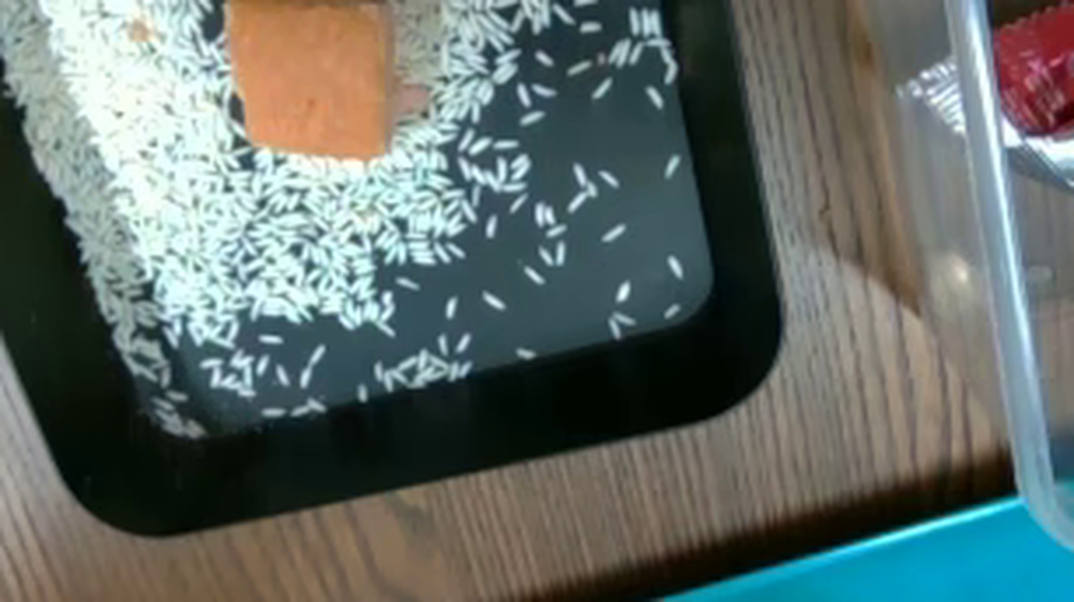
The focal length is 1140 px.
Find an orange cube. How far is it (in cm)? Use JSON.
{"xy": [313, 40], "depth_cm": 26.4}
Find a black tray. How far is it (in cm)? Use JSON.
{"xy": [155, 481], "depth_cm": 31.6}
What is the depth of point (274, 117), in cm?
27.4
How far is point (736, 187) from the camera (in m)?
0.280
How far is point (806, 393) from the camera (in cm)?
31.9
